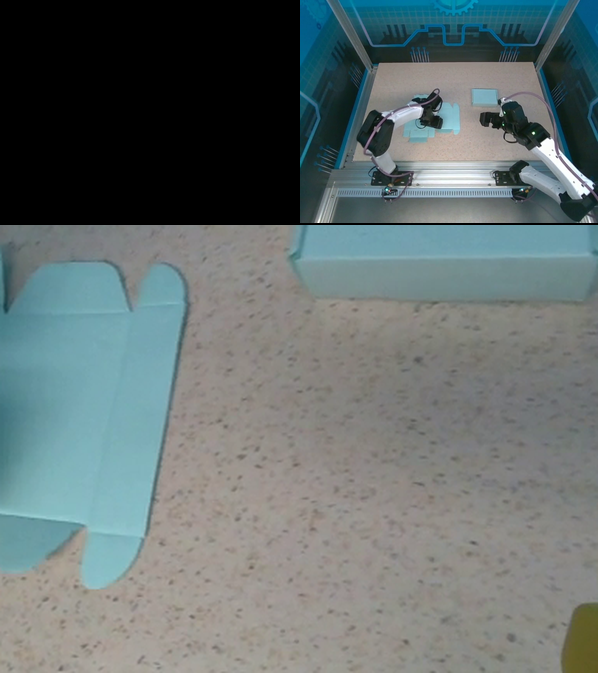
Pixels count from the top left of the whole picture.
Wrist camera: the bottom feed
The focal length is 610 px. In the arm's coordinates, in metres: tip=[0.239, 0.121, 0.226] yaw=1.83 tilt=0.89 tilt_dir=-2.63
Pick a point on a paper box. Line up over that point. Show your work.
Paper box: pixel (56, 396)
Where the gripper would land: (395, 652)
Gap right in the image: about -0.203 m
Gap up in the image: about 0.156 m
Image right, in the arm's axes = (cos(yaw), sin(yaw)) = (cos(1.83), sin(1.83)) = (-0.256, 0.967)
Image up, in the arm's axes = (-sin(yaw), cos(yaw)) = (-0.967, -0.256)
Move = gap right * image right + gap up * image up = -0.203 * (-0.256, 0.967) + 0.156 * (-0.967, -0.256) = (-0.099, -0.236) m
Target = tip + move = (0.239, 0.121) + (-0.099, -0.236) = (0.140, -0.115) m
Length of the move = sqrt((-0.099)^2 + (-0.236)^2) = 0.256 m
Lined up to begin with (within 0.02 m)? 0.256 >= 0.02, so no
